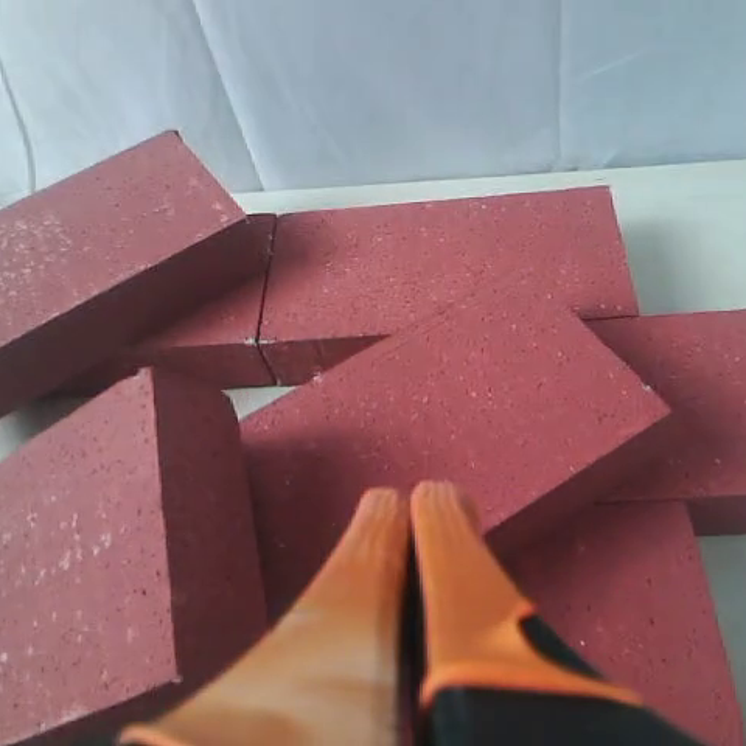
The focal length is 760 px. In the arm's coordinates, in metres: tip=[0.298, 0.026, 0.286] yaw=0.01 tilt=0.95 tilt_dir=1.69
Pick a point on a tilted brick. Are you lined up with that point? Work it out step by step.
Tilted brick: at (465, 403)
Spot straight below the gripper: (495, 743)
Error right in the image ≈ -0.005 m
Error up in the image ≈ 0.146 m
Image right, in the arm's axes = (cos(yaw), sin(yaw)) = (cos(0.01), sin(0.01)) = (1.000, 0.010)
Image up, in the arm's axes = (-sin(yaw), cos(yaw)) = (-0.010, 1.000)
Move = error right * image right + error up * image up = -0.005 * (1.000, 0.010) + 0.146 * (-0.010, 1.000) = (-0.006, 0.146) m
Goal = tip + move = (0.298, 0.026) + (-0.006, 0.146) = (0.292, 0.172) m
Length of the move = sqrt((-0.006)^2 + 0.146^2) = 0.146 m
Lined up (within 0.02 m)? 0.146 >= 0.02, so no
